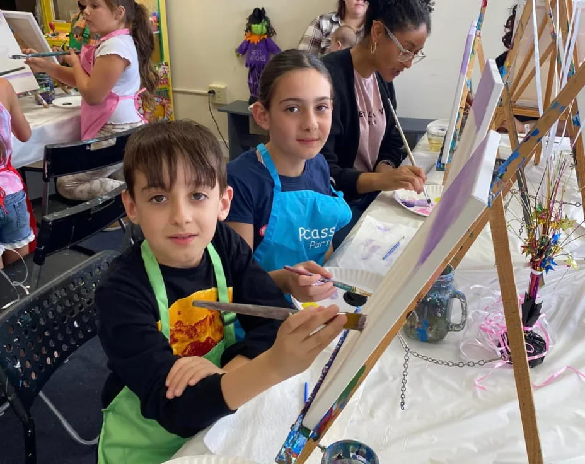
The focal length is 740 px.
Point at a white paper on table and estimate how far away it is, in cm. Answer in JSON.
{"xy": [372, 246], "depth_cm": 169.3}
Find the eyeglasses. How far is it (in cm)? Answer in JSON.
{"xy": [404, 51], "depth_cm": 200.4}
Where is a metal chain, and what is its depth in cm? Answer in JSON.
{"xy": [434, 361], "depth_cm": 132.0}
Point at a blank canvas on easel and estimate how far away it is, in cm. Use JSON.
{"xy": [411, 275], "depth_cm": 86.8}
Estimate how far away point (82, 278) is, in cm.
149.9
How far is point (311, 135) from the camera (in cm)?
161.7
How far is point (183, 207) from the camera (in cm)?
123.9
